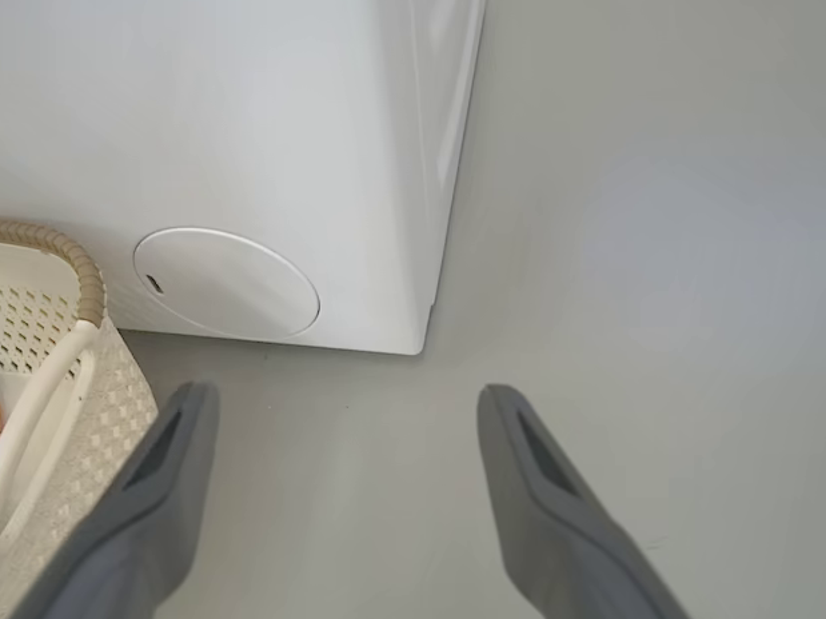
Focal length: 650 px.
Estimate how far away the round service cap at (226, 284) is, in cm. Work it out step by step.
True size: about 10.8 cm
Edge pixels: (135, 249), (316, 319)
Apparent size = sqrt((316 - 135)^2 + (319 - 249)^2) = 194 px
Depth = focal length * true size / apparent size = 650 * 10.8 / 194 = 36.2 cm
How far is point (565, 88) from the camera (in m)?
0.514
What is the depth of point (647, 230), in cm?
42.7
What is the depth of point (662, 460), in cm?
34.5
